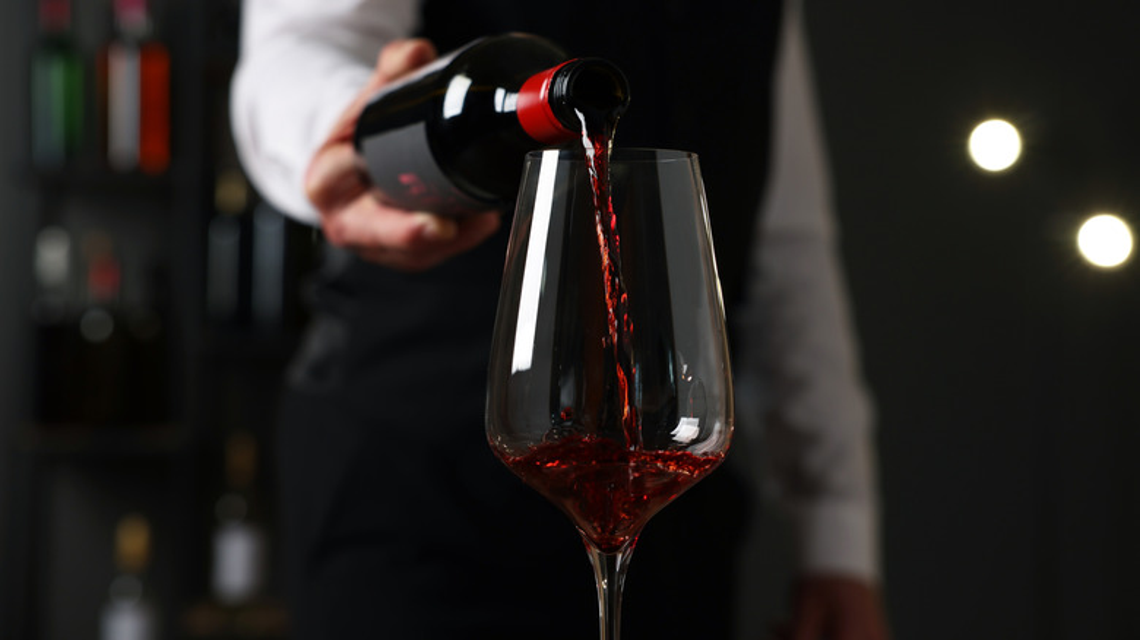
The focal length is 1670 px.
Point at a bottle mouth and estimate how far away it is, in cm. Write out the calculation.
Position in the image: (591, 88)
Opposite edges: (551, 84), (629, 94)
Apparent size = sqrt((629 - 551)**2 + (94 - 84)**2) = 79 px
Real size ~ 3.2 cm
Distance = focal length * real size / apparent size = 1670 * 3.2 / 79 = 67.6 cm
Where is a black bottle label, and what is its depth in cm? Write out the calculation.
Position in the image: (412, 173)
Opposite edges: (366, 138), (475, 212)
Apparent size = sqrt((475 - 366)**2 + (212 - 138)**2) = 132 px
Real size ~ 6.1 cm
Distance = focal length * real size / apparent size = 1670 * 6.1 / 132 = 77.2 cm
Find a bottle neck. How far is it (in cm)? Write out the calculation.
Position in the image: (570, 98)
Opposite edges: (519, 119), (624, 76)
Apparent size = sqrt((624 - 519)**2 + (119 - 76)**2) = 113 px
Real size ~ 4.6 cm
Distance = focal length * real size / apparent size = 1670 * 4.6 / 113 = 68.0 cm
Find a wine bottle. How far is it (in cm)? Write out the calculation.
Position in the image: (480, 122)
Opposite edges: (366, 171), (614, 66)
Apparent size = sqrt((614 - 366)**2 + (171 - 66)**2) = 269 px
Real size ~ 12.0 cm
Distance = focal length * real size / apparent size = 1670 * 12.0 / 269 = 74.5 cm
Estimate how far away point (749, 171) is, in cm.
106.8
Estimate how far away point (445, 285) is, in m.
1.018
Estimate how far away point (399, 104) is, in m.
0.771
